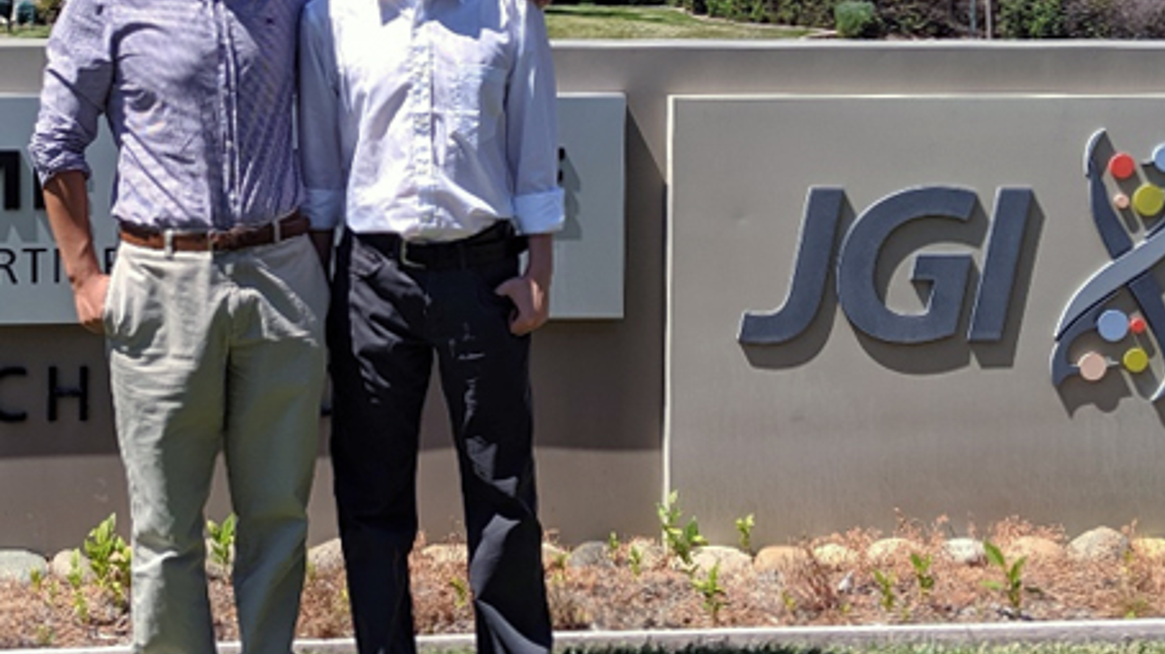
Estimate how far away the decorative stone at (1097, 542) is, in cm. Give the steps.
Endpoints: (1068, 548), (1127, 538)
True size ~ 17.4 cm
Size in the image = sqrt((1127 - 1068)**2 + (548 - 538)**2) = 60 px
Focal length ~ 2000 px
Depth = focal length * true size / size in the image = 2000 * 17.4 / 60 = 580.0 cm
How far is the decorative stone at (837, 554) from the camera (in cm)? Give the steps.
Endpoints: (811, 552), (857, 559)
True size ~ 13.3 cm
Size in the image = sqrt((857 - 811)**2 + (559 - 552)**2) = 47 px
Depth = focal length * true size / size in the image = 2000 * 13.3 / 47 = 566.0 cm
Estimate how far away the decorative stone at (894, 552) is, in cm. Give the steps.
Endpoints: (865, 553), (916, 547)
True size ~ 14.7 cm
Size in the image = sqrt((916 - 865)**2 + (553 - 547)**2) = 51 px
Depth = focal length * true size / size in the image = 2000 * 14.7 / 51 = 576.5 cm
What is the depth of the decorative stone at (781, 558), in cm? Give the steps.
Endpoints: (754, 558), (809, 558)
True size ~ 15.6 cm
Size in the image = 809 - 754 = 55 px
Depth = focal length * true size / size in the image = 2000 * 15.6 / 55 = 567.3 cm
